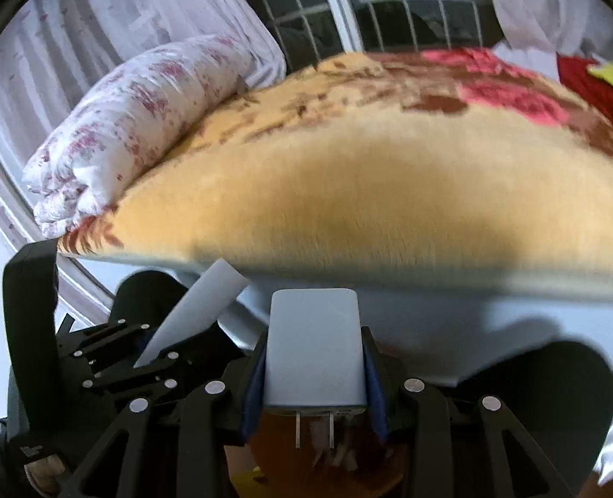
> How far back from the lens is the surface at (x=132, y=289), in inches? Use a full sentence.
From the viewpoint of this photo, the surface at (x=132, y=289) is 11.0 in away.
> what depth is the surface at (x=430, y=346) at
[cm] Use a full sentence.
The z-distance from the camera to the surface at (x=430, y=346) is 30.1 cm.
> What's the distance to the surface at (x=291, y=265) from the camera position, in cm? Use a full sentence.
From where the picture was taken, the surface at (x=291, y=265) is about 20.5 cm away.
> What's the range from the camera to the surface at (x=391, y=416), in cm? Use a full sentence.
The distance from the camera to the surface at (x=391, y=416) is 6.1 cm.
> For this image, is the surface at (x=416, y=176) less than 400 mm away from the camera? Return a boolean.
true
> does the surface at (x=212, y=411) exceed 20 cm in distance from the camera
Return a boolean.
false
